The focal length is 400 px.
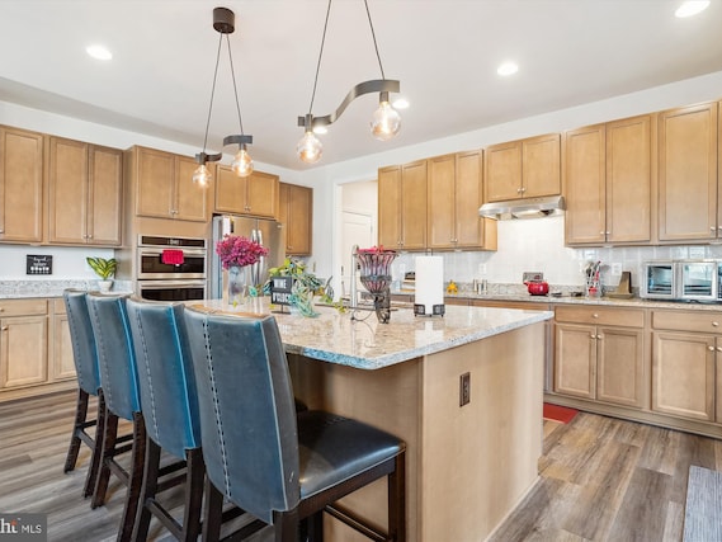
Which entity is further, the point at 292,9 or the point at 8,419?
the point at 8,419

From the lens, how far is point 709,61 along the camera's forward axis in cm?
308

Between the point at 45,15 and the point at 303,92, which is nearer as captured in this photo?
the point at 45,15

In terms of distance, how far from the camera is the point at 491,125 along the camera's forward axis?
14.7 feet

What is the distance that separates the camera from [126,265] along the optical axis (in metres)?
4.44

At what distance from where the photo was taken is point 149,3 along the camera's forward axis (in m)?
2.45

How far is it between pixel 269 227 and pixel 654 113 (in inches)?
171

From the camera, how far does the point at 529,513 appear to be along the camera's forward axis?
1.99 meters

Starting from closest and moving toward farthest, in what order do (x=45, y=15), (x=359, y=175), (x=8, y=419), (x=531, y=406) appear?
(x=531, y=406) → (x=45, y=15) → (x=8, y=419) → (x=359, y=175)

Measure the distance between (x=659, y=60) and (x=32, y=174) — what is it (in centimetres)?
551

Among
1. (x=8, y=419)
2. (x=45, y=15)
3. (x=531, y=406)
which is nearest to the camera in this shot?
(x=531, y=406)

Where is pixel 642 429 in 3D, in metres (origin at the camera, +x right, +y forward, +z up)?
(2.12, 3.02, -1.20)

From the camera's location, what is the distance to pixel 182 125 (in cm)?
450

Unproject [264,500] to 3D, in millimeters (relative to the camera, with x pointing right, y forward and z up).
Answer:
(-249, 1047, -594)

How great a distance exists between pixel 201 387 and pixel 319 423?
48 centimetres

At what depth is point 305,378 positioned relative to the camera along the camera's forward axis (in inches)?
73.0

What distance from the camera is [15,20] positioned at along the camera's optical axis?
8.72 ft

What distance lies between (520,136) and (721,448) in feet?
10.4

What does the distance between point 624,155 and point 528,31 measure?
149cm

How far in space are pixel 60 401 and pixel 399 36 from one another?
4.17m

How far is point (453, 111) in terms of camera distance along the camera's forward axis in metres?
4.08

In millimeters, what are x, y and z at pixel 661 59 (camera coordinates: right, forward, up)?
(2277, 3031, 1603)

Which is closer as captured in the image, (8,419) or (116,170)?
(8,419)
